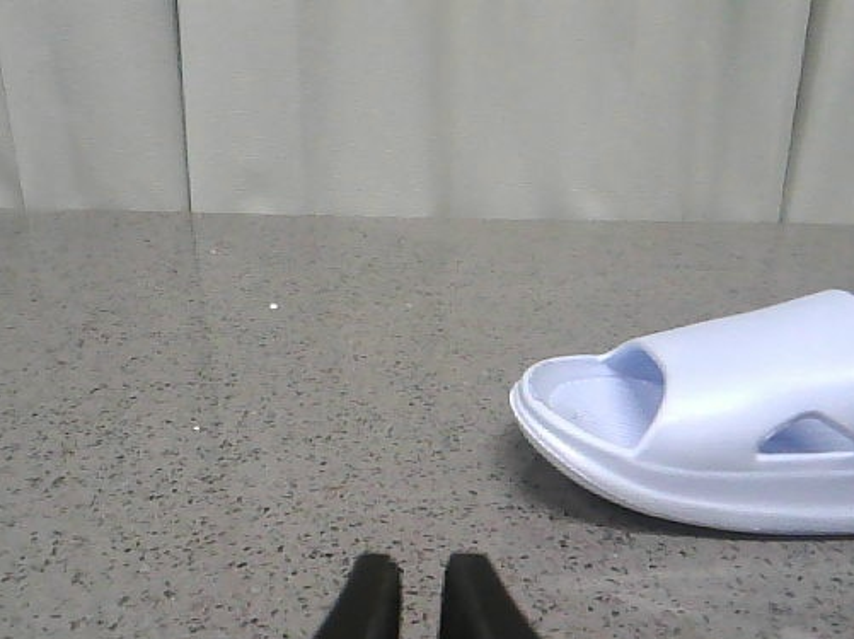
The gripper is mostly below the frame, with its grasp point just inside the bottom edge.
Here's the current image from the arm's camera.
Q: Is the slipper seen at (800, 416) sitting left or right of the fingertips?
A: Right, that's it.
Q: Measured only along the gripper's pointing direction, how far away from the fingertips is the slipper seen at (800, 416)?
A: 14.0 cm forward.
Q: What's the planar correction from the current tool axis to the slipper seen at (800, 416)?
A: Move the gripper 11.8 cm right and 3.1 cm down.
